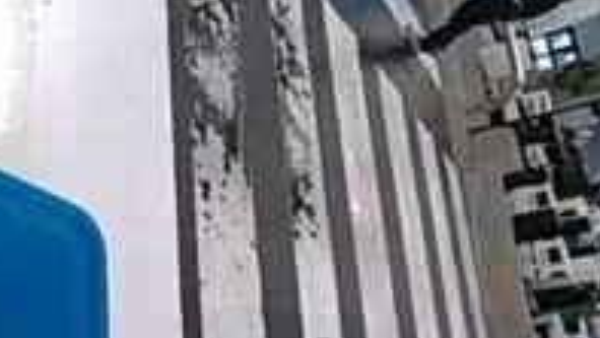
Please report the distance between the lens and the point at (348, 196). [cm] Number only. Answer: 346.8
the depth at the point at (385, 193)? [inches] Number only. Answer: 162.7
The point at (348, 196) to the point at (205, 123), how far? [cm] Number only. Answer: 136.9
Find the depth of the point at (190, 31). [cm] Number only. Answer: 232.9
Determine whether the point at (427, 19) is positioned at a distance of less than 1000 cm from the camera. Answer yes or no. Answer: Yes.
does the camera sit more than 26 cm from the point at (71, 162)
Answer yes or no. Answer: Yes.
